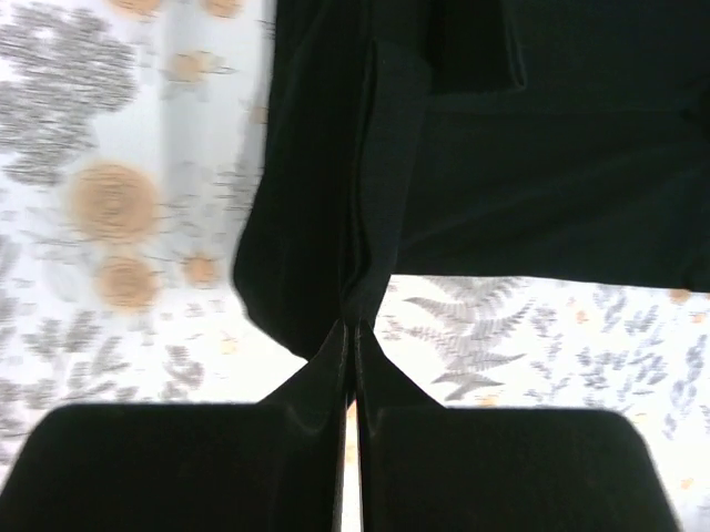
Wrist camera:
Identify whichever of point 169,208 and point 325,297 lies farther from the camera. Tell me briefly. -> My answer is point 169,208.
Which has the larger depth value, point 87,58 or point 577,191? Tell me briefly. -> Point 577,191 lies farther out.
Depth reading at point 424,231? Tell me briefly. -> About 26.5 cm from the camera.
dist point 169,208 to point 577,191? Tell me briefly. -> Straight line: 25.8 cm.
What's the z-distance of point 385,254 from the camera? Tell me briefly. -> Looks like 15.0 cm.
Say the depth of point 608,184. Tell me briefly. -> I'd say 30.0 cm.
